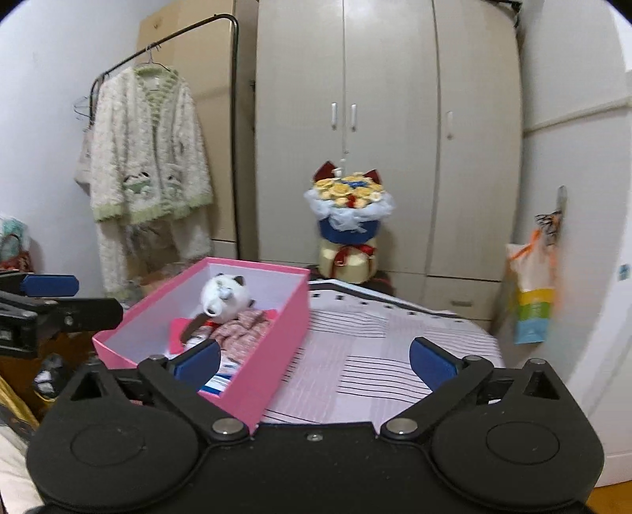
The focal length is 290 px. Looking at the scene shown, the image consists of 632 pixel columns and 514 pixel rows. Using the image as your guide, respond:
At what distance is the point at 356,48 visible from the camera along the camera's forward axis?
0.850 metres

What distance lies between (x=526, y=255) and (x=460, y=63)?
2.418 ft

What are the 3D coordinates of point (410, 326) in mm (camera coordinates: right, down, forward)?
(184, 99, 538)

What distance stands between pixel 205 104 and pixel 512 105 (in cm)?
132.5

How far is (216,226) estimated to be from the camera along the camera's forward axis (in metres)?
1.392

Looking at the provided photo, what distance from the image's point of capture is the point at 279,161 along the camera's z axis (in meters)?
1.088

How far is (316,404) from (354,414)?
5.2 centimetres

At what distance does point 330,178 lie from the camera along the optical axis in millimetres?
918

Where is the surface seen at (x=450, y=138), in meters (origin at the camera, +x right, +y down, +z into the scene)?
(0.498, -0.497, 0.911)

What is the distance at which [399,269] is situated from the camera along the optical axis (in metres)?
1.151

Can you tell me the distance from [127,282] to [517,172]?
5.288 feet

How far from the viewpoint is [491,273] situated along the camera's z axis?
3.488 ft

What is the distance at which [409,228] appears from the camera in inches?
42.50

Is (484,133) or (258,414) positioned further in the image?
(484,133)

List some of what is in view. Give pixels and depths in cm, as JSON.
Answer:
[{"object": "pink box", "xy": [277, 336], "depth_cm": 36.4}, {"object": "fluffy cardigan", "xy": [146, 150], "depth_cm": 92.6}, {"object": "white plush cat", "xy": [225, 297], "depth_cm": 40.7}, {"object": "floral pink cloth", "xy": [241, 324], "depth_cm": 39.9}]

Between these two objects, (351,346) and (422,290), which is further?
(422,290)

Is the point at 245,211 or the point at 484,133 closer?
the point at 484,133

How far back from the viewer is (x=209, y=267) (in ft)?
1.756
